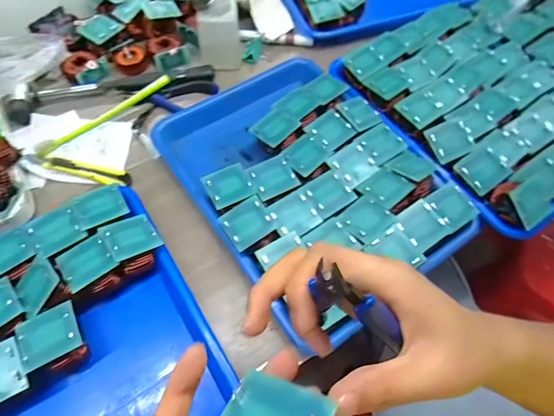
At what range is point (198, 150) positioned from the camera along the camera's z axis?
18.64 inches

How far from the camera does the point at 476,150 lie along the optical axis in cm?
44.2

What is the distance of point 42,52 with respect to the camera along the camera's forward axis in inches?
19.66

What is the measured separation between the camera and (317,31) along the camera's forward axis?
584 mm

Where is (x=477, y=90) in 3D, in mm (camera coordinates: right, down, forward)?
(278, -164, 521)

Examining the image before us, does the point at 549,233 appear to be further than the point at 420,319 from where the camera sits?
Yes

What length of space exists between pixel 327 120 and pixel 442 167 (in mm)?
145

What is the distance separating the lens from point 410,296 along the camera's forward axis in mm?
170

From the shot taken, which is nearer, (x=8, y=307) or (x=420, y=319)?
(x=420, y=319)

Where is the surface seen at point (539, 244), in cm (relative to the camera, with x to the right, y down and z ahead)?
(50.4, 7.0, 71.9)

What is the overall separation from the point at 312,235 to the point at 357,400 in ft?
0.765

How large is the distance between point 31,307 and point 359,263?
31.7 cm

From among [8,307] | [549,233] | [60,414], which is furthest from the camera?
[549,233]

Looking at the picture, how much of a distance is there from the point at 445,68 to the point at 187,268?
439 mm

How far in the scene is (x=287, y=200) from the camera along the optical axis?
395 mm

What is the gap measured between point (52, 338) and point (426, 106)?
475 millimetres

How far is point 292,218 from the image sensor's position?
38.6cm

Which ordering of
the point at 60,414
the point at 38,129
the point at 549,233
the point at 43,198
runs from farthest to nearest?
the point at 549,233 > the point at 38,129 > the point at 43,198 > the point at 60,414

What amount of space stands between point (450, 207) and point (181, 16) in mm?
468

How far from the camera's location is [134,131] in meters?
0.482

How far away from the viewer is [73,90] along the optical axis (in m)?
0.510

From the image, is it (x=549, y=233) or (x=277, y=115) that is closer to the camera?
(x=277, y=115)

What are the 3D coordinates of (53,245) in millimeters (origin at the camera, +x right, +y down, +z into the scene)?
(-215, 36, 361)
